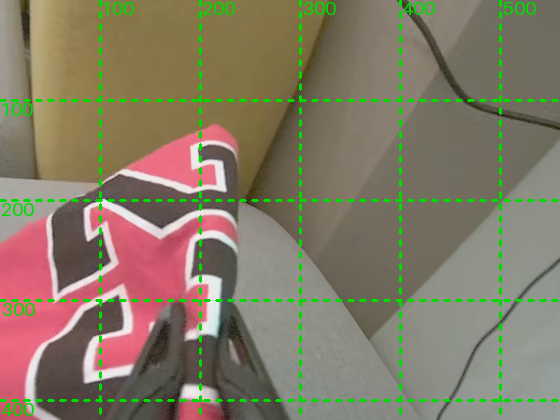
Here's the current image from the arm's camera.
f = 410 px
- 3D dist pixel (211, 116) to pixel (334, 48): 16.0 centimeters
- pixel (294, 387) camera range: 29.2 centimeters
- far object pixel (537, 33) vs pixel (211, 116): pixel (211, 116)
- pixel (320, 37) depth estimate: 53.4 centimeters
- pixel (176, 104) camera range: 48.0 centimeters
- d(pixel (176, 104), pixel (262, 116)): 10.9 centimeters
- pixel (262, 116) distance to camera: 53.5 centimeters
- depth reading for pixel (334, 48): 52.8 centimeters
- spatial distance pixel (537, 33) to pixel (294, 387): 37.1 centimeters
